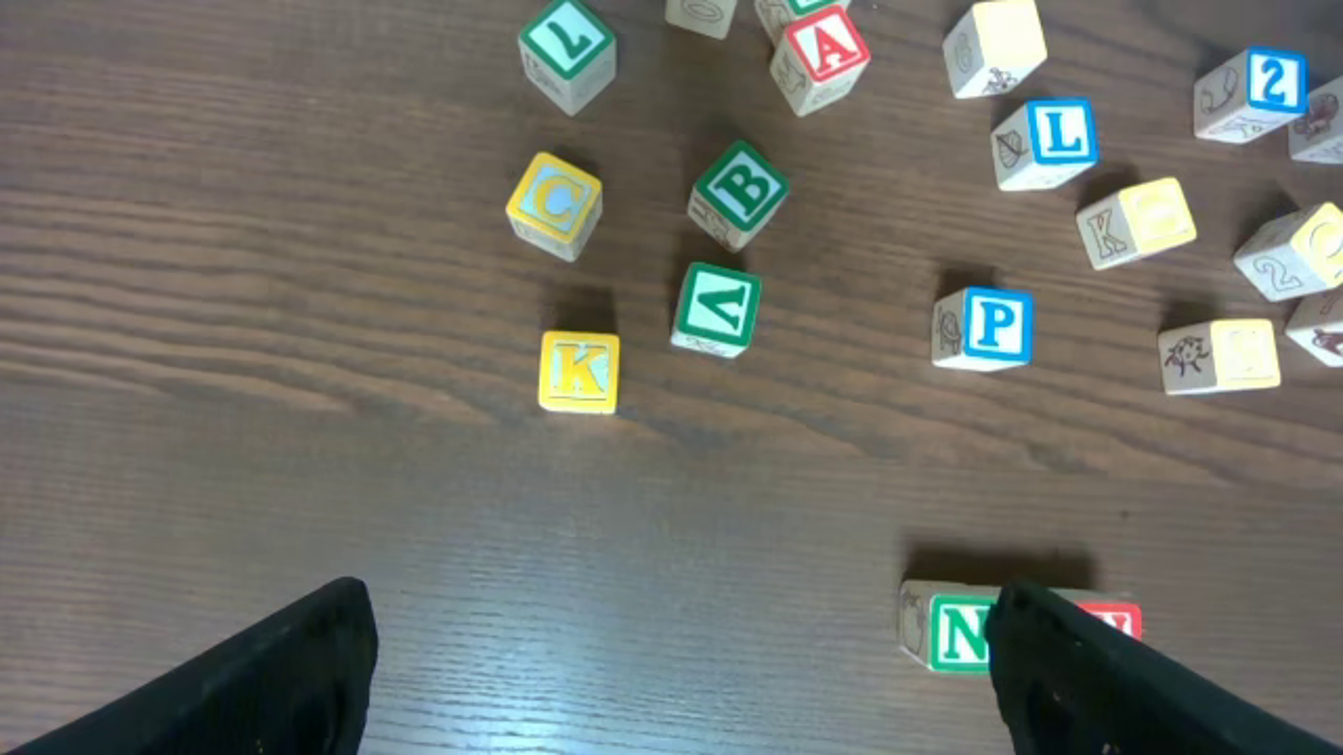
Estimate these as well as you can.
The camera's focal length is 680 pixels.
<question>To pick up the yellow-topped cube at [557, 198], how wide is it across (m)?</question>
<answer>0.034 m</answer>
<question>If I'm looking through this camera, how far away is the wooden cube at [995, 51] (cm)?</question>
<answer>29.9 cm</answer>
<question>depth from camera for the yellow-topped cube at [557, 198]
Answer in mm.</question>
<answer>274 mm</answer>
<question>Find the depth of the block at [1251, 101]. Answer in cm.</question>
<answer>30.8 cm</answer>
